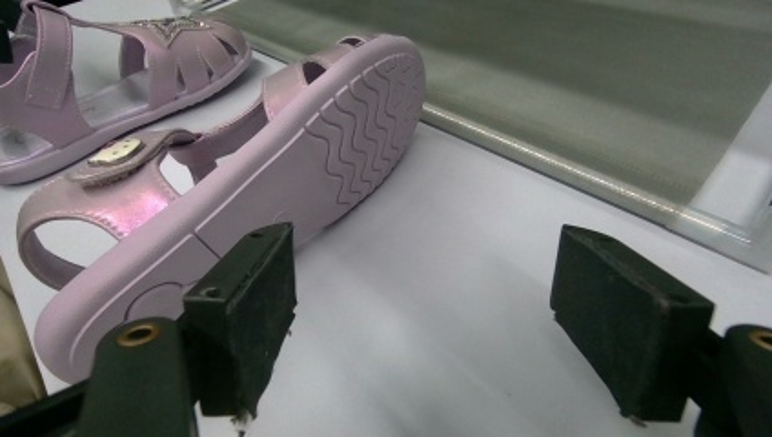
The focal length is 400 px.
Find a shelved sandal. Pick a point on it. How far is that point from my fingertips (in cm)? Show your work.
Where the fingertips would meet: at (416, 241), depth: about 11.2 cm
Shelved sandal: at (317, 141), depth: about 13.6 cm
Forward = object depth - fingertip depth = 13.6 - 11.2 = 2.4 cm
Right of the fingertips: about -3.2 cm
Down from the fingertips: about -3.3 cm
Total distance = sqrt(forward^2 + right^2 + down^2) = sqrt(2.4^2 + (-3.2)^2 + (-3.3)^2) = 5.2 cm
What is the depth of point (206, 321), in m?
0.065
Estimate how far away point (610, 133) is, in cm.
20.0
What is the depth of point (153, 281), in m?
0.111
